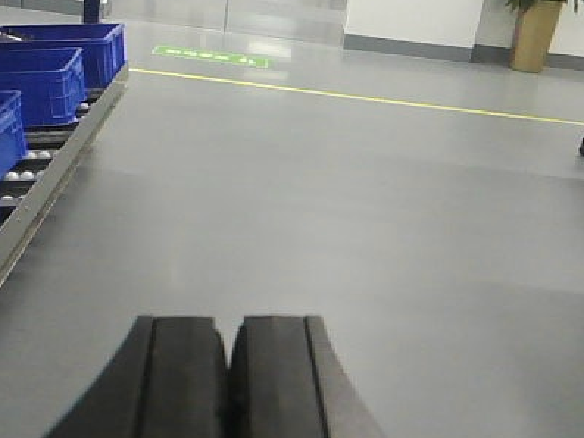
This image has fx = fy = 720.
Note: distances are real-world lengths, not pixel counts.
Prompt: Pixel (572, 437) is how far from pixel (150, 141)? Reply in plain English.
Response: Estimated: 1.93 metres.

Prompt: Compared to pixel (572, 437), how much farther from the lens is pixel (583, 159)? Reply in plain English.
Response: Pixel (583, 159) sits 1.91 metres further back.

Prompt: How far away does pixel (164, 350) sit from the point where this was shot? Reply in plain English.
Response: Maybe 0.10 metres.

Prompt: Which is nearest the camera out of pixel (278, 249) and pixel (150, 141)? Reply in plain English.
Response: Pixel (278, 249) is the nearer one.

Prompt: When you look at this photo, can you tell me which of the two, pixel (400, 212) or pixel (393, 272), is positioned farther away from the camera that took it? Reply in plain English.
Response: Pixel (400, 212), it's more distant.

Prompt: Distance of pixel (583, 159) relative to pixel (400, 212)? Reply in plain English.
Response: Roughly 1.35 metres in a straight line.

